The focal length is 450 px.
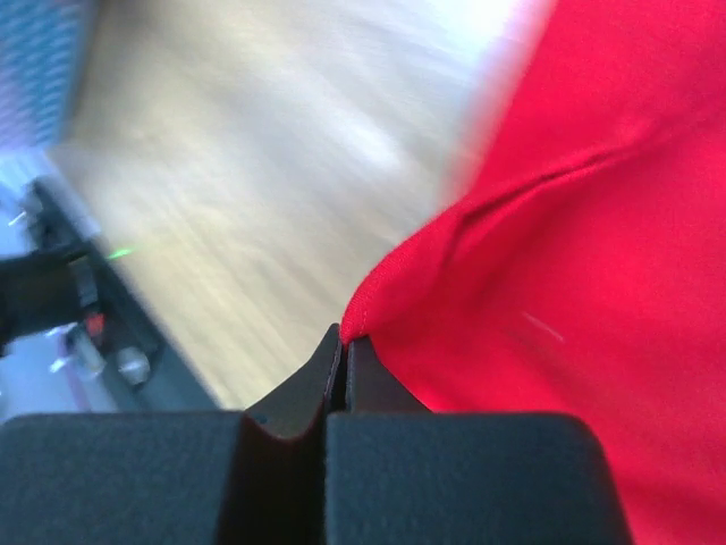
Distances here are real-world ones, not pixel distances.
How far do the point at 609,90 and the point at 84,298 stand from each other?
0.362 meters

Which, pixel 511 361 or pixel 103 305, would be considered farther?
pixel 103 305

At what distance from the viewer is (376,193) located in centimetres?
20.3

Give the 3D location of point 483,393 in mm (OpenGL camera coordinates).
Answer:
(49, -49, -187)

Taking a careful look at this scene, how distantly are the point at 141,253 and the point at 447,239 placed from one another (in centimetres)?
24.5

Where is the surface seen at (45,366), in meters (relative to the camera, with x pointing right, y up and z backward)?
(-0.329, -0.093, -0.456)

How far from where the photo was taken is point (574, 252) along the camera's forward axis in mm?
159

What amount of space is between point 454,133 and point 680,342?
0.109 metres

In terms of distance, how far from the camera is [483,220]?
0.164 m

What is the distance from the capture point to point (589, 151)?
14.8 centimetres

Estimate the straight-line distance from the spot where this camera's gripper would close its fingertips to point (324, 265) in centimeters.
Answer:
8.4

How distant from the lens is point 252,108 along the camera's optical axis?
0.233 m

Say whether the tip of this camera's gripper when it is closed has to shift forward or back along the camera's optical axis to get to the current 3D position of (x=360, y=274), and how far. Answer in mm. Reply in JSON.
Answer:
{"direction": "forward", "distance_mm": 68}

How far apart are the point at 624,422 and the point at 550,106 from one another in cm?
11.8

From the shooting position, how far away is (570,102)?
152mm

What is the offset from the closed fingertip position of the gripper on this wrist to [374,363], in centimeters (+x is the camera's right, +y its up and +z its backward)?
(0.7, -0.2, 4.2)

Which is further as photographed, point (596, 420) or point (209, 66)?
point (209, 66)

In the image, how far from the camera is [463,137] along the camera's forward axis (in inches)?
6.95

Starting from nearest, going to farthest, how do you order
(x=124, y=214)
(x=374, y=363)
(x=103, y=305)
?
(x=374, y=363) → (x=124, y=214) → (x=103, y=305)

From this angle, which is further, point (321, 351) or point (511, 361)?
point (511, 361)

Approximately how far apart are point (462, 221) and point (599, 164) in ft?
0.160

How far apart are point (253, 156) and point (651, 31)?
7.11 inches

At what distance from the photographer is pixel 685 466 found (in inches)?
6.13

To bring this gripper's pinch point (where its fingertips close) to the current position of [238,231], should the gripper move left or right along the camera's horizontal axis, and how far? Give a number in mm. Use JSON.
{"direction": "left", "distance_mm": 68}

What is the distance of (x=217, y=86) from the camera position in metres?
0.243

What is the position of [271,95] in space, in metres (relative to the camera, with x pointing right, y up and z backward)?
(-0.047, 0.090, -0.224)

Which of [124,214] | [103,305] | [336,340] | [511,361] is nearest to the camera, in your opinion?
[336,340]
